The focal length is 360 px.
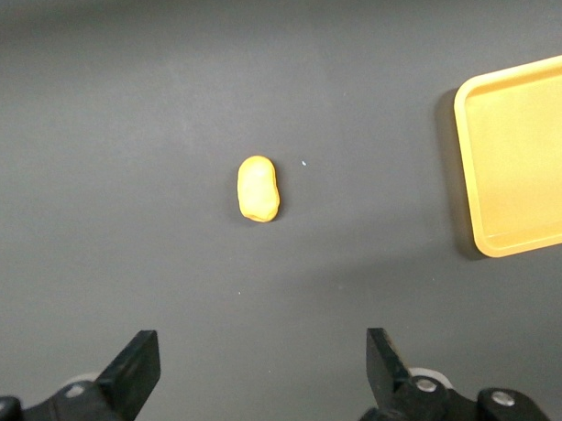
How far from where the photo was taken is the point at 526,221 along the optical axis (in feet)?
1.76

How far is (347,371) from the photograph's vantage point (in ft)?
1.90

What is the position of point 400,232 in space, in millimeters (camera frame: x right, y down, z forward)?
(184, 33, 546)

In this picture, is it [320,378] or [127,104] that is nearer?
[127,104]

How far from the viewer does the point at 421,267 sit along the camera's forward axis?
55.3 cm

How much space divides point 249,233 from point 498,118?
40.7 cm

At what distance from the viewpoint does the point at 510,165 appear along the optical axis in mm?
525

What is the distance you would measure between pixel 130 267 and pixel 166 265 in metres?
0.06

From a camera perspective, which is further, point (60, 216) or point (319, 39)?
point (60, 216)

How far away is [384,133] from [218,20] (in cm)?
28.7

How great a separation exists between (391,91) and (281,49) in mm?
169

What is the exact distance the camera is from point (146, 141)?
0.53m

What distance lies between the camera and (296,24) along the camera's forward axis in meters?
0.51

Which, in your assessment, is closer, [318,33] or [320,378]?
[318,33]

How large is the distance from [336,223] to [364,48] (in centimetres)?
25.7

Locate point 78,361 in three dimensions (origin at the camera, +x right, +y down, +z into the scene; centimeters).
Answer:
(-33.4, 25.0, 58.0)

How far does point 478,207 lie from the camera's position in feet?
1.70

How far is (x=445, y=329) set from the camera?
0.57 metres

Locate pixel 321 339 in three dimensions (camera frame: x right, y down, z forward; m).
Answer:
(0.066, 0.210, 0.572)

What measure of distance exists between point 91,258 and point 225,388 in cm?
30.4

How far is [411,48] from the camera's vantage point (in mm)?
508
